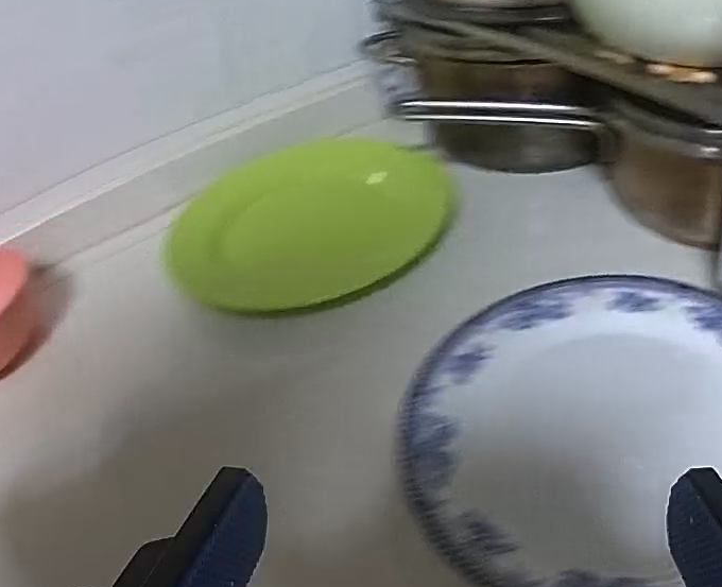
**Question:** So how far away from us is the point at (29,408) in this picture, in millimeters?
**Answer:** 400 millimeters.

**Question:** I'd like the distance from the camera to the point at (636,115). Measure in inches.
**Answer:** 14 inches.

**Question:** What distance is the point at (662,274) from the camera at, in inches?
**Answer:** 15 inches.

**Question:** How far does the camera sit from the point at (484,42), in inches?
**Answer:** 17 inches.

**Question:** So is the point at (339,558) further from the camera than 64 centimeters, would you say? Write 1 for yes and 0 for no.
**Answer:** 0

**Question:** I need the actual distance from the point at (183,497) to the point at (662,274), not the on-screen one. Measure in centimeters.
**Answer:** 31 centimeters.

